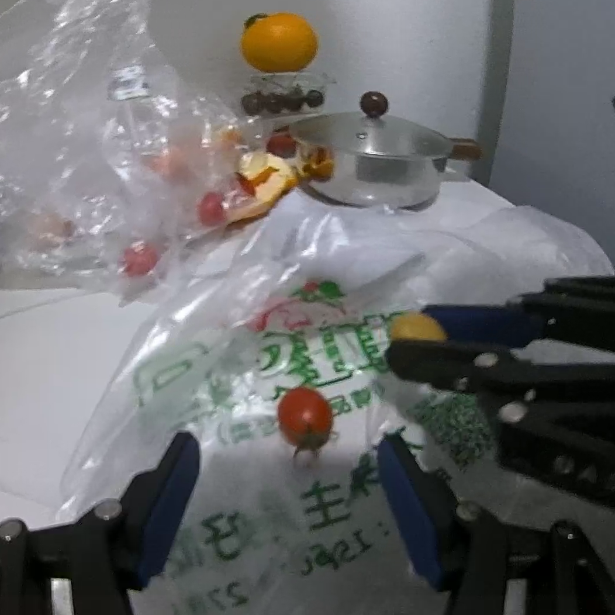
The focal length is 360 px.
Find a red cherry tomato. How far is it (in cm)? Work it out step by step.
Pixel: (304, 415)
Opposite edges: (305, 386), (305, 451)
Apparent size = 451 − 386 = 65 px
Physical size ≈ 3.0 cm
Distance = focal length × physical size / apparent size = 360 × 3.0 / 65 = 16.6 cm
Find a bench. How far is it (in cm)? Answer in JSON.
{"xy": [13, 347], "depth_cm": 22.1}
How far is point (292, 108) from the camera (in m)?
0.394
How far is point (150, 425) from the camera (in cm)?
14.6
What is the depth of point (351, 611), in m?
0.116
